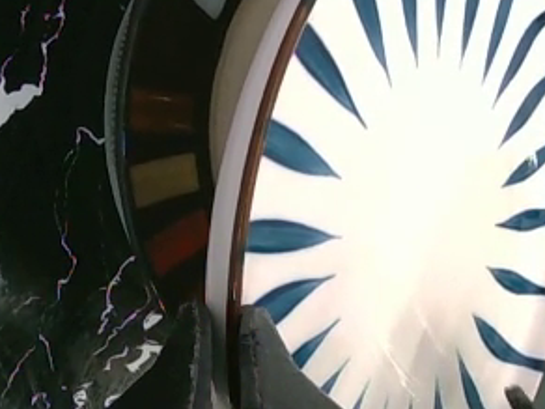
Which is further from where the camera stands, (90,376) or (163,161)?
(90,376)

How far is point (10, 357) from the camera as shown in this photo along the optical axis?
0.28 metres

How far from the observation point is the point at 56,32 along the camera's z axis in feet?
0.91

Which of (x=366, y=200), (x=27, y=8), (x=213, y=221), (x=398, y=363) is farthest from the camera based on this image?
(x=27, y=8)

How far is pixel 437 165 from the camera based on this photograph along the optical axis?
0.21 m

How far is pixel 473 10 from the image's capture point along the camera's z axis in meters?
0.21

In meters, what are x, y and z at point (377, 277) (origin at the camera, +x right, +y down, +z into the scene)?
(0.029, 0.020, 0.199)

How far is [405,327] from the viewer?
0.21 metres

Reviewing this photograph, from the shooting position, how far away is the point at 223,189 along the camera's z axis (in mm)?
140

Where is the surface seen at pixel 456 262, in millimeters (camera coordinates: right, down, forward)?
(58, 18, 232)

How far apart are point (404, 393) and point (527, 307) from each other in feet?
0.24

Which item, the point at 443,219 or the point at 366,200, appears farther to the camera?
the point at 443,219

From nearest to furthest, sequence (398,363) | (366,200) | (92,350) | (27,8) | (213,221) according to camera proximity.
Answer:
(213,221) → (366,200) → (398,363) → (27,8) → (92,350)

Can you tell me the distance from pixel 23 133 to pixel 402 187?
0.15 metres

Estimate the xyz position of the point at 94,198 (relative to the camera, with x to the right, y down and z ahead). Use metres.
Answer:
(-0.073, -0.002, 0.296)

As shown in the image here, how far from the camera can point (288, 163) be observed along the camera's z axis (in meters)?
0.16

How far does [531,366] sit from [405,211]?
10.4 cm

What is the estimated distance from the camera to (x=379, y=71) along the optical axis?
184mm

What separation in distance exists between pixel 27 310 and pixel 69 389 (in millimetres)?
41

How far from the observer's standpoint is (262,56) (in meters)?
0.14

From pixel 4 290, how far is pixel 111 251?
46mm

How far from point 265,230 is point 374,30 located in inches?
2.29

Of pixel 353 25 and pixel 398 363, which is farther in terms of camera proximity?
pixel 398 363
